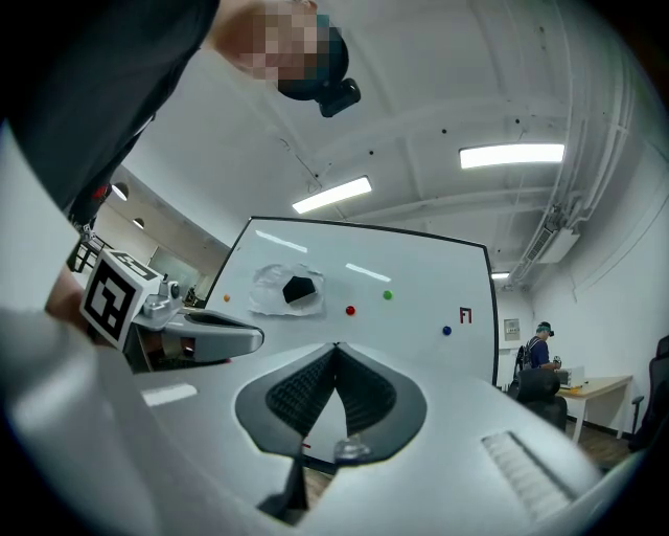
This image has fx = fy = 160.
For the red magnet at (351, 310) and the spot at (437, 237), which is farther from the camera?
the spot at (437, 237)
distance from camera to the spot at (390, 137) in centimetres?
180.7 centimeters
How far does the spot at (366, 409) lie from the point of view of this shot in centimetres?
6.7 centimeters
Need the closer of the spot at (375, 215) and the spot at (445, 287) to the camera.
the spot at (445, 287)
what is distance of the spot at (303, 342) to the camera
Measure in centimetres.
48.4 centimeters
